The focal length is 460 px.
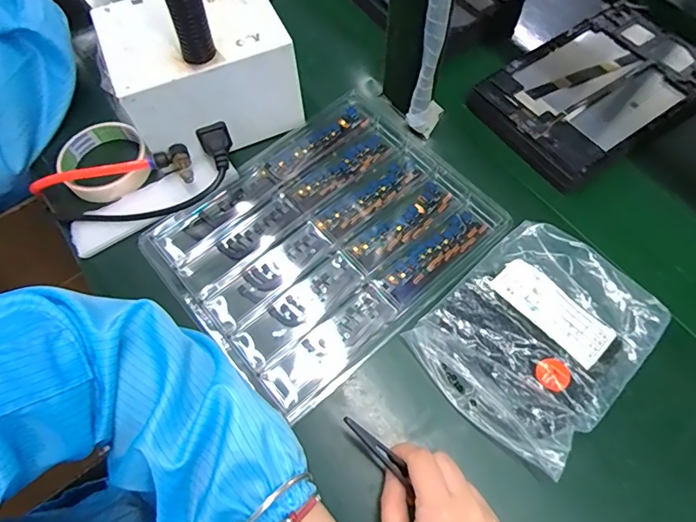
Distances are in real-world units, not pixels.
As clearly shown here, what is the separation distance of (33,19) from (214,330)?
1.224 ft

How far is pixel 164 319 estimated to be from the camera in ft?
1.076

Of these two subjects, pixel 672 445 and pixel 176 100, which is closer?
pixel 672 445

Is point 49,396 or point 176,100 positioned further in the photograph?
point 176,100

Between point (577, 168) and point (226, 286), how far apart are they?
0.349 metres

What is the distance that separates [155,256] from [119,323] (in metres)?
0.131

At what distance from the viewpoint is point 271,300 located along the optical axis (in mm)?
393

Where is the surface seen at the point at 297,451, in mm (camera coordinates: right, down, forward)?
(-35, 133, 317)

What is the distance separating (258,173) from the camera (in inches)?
17.91

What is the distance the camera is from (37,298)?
1.021ft

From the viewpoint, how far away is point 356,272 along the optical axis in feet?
1.321

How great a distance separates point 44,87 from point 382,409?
1.527 ft

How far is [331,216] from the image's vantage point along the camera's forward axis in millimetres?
429

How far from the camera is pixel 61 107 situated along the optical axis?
487 millimetres

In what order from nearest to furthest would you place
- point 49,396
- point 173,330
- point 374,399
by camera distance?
point 49,396
point 173,330
point 374,399

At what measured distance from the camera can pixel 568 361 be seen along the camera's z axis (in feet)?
1.163

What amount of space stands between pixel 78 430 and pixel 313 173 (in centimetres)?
29.0

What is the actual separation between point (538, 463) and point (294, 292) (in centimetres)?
22.6

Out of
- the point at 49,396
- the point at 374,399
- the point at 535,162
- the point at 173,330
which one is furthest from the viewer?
the point at 535,162

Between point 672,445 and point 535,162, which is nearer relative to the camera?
point 672,445

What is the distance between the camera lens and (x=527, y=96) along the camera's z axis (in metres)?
0.484

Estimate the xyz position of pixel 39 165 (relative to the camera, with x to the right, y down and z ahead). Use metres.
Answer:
(-0.334, -0.103, 0.493)

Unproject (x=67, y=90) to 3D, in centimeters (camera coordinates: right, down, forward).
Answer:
(-30.0, -18.2, 48.7)
